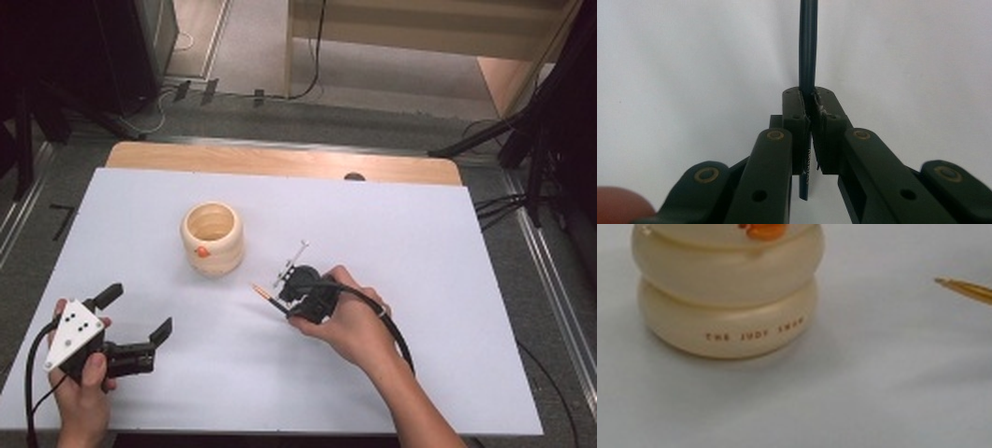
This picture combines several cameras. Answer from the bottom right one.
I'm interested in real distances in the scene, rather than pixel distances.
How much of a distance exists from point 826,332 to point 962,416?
3.33 inches

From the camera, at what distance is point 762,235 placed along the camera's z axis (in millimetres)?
200

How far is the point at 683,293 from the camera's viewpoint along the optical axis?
224 millimetres

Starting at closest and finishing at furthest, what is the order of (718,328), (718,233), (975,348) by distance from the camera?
(718,233) < (718,328) < (975,348)

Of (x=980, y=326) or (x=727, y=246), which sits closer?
(x=727, y=246)

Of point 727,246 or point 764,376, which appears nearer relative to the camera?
point 727,246

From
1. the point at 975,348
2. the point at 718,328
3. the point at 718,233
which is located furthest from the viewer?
the point at 975,348

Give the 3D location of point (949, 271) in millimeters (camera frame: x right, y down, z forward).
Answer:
(109, -47, 347)

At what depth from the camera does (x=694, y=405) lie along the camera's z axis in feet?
0.735

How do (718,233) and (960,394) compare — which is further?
(960,394)

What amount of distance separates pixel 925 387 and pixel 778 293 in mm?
89

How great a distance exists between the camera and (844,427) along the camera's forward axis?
22.2 centimetres

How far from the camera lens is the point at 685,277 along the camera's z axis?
21.8cm

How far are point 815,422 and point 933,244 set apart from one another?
0.216m

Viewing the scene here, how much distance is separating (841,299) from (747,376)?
95mm

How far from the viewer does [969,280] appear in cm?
33.9

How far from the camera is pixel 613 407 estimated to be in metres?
0.218

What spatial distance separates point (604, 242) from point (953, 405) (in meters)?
0.267

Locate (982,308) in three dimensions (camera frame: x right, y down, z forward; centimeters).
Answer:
(11.7, -1.8, 31.1)

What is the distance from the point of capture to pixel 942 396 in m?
0.244

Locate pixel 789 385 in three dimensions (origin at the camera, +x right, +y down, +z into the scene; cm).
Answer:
(-0.3, 2.4, 24.1)

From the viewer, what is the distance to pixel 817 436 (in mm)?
217

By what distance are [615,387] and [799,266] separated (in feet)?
0.356
